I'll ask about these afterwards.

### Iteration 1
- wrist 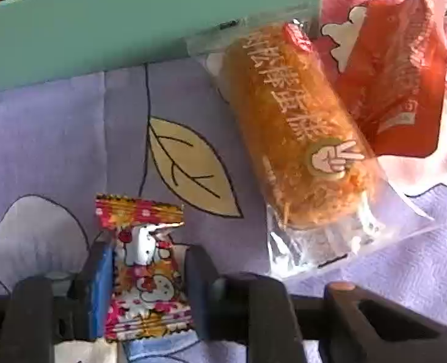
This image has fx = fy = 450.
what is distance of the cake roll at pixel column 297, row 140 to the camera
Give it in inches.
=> about 6.1 inches
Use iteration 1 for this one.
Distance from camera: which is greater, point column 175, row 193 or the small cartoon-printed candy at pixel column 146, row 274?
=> point column 175, row 193
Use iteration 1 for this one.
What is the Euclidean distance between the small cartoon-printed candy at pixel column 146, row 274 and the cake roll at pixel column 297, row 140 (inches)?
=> about 2.7 inches

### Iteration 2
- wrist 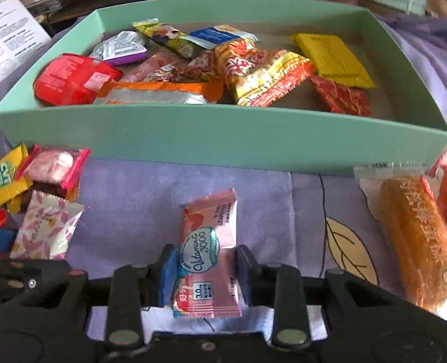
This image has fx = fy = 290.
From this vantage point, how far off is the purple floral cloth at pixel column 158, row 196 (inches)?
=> about 7.8 inches

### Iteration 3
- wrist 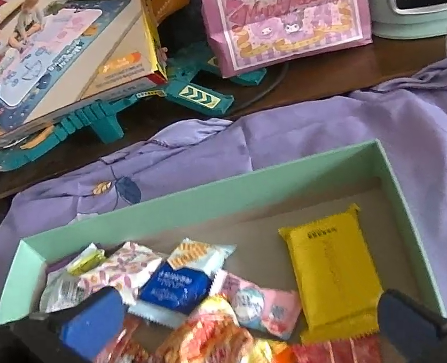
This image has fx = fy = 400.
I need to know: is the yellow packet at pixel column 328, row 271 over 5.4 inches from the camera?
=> yes
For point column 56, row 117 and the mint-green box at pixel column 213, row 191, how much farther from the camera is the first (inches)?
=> about 7.1 inches
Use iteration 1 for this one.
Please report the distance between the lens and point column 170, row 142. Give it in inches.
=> about 7.9 inches
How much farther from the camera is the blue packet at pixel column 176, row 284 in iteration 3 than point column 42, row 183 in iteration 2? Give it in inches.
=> 4.5 inches

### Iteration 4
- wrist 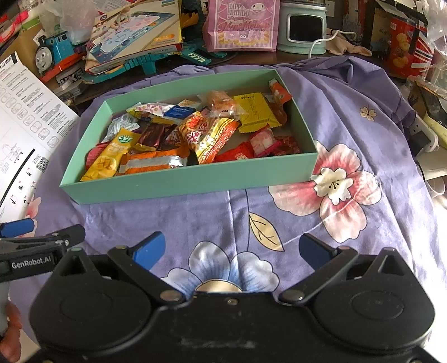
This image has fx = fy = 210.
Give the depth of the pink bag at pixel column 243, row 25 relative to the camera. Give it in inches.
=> about 17.7 inches
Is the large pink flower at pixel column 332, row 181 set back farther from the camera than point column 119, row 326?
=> yes
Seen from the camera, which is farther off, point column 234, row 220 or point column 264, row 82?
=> point column 264, row 82
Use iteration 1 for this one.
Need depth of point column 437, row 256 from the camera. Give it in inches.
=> about 6.5 inches
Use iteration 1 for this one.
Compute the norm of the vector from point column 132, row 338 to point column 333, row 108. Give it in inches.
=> about 4.1 inches
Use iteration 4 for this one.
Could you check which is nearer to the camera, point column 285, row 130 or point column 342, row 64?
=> point column 285, row 130
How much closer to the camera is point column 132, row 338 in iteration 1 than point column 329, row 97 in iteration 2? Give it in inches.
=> 3.6 inches
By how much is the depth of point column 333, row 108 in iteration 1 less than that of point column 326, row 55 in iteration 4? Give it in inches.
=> 14.4 inches
